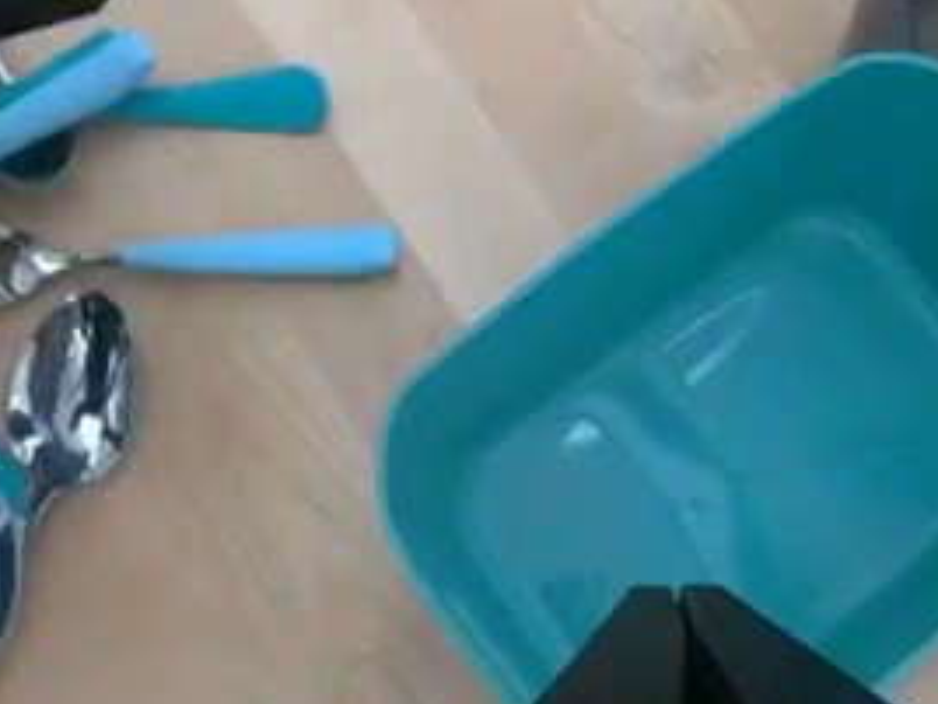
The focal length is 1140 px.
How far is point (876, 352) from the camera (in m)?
0.38
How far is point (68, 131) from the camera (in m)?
0.37
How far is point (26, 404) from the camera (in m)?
0.35
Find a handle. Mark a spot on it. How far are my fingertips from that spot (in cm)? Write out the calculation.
Where the fingertips would meet: pixel (671, 631), depth ~ 10.9 cm
Handle: pixel (313, 250), depth ~ 37.0 cm
Ahead = object depth - fingertip depth = 37.0 - 10.9 = 26.1 cm
Right of the fingertips ~ -9.1 cm
Down from the fingertips ~ -7.9 cm
Straight-line distance = sqrt(ahead**2 + right**2 + down**2) = sqrt(26.1**2 + (-9.1)**2 + (-7.9)**2) = 28.7 cm
